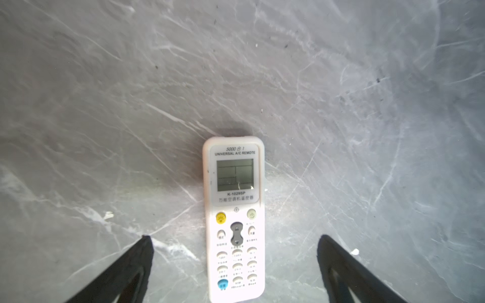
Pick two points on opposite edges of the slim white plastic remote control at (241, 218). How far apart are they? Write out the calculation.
Real size: about 4.9 cm
Edges: (205, 220), (264, 218)
Apparent size = sqrt((264 - 205)^2 + (220 - 218)^2) = 59 px
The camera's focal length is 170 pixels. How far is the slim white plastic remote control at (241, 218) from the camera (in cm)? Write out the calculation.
Distance from the camera = focal length * real size / apparent size = 170 * 4.9 / 59 = 14.1 cm
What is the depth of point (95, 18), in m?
0.126
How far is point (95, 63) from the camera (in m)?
0.128
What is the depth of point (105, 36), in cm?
12.8
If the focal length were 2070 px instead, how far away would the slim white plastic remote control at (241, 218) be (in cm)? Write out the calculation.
Distance from the camera = focal length * real size / apparent size = 2070 * 4.9 / 59 = 171.9 cm
